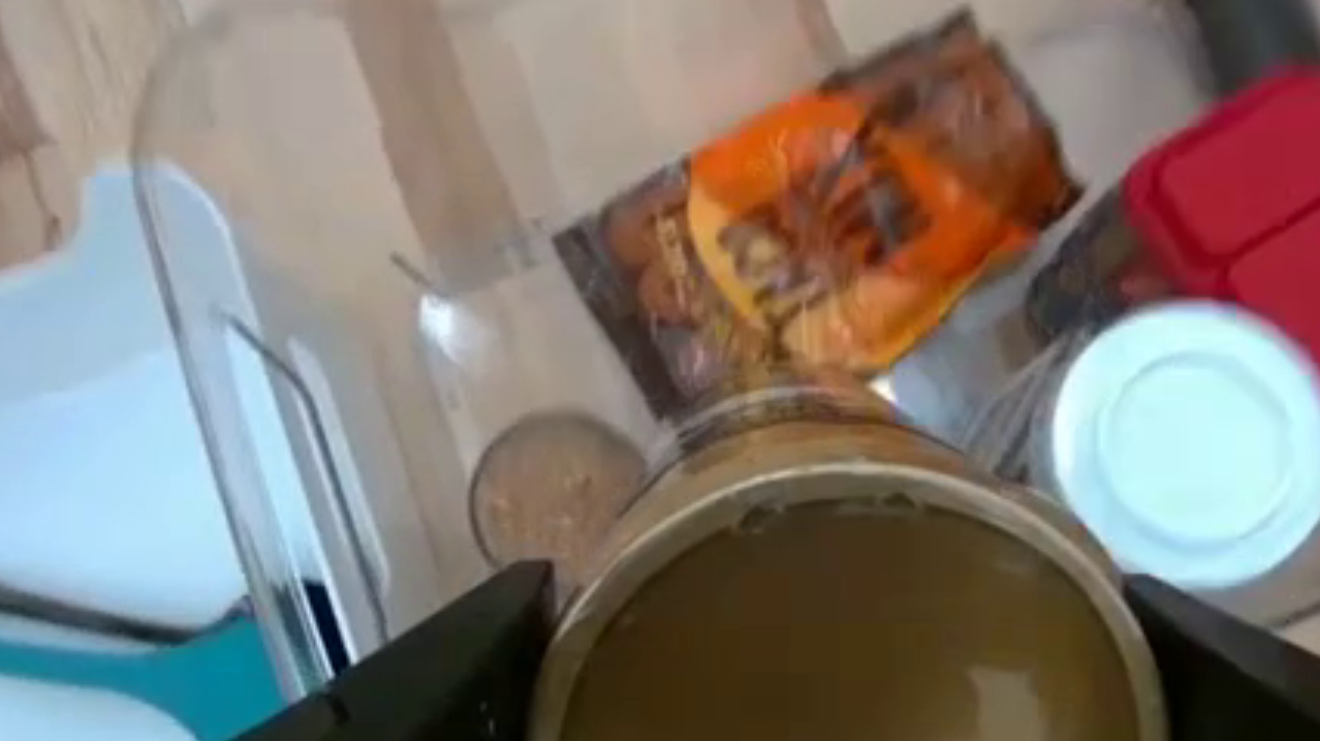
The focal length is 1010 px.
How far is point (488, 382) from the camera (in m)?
0.276
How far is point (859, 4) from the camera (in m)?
0.288
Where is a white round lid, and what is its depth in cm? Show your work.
Pixel: (1191, 444)
Endpoints: (1092, 342), (1302, 545)
Span in pixels = √((1302 − 1092)² + (545 − 342)²) = 292 px
Actual span ≈ 4.4 cm
Depth = focal length × actual span / span in pixels = 1010 × 4.4 / 292 = 15.2 cm
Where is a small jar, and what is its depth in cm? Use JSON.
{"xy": [550, 485], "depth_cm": 21.0}
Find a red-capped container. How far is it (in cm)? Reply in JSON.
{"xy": [1302, 234], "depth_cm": 18.7}
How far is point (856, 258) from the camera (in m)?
0.263
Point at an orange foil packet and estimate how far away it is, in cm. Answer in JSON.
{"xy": [816, 221], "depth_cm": 26.6}
